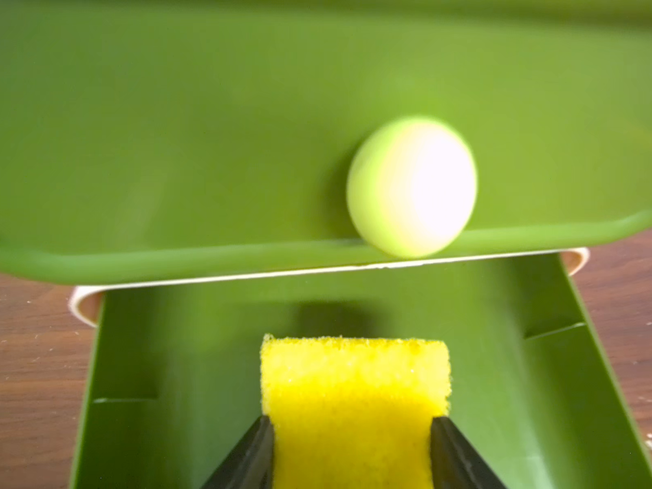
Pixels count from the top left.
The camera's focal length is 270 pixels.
> Pixel x=108, y=369 vs pixel x=342, y=157: is the first one nearer the camera?
Nope.
> Pixel x=569, y=281 — depth?
121 mm.
> Calculate the distance from pixel x=108, y=369 to pixel x=342, y=157.
109 mm.
> Find the distance between pixel x=79, y=300 and the camera.
95 mm.
> Which is nearer to the camera, would you say: pixel x=268, y=159 or pixel x=639, y=394?
Pixel x=268, y=159.
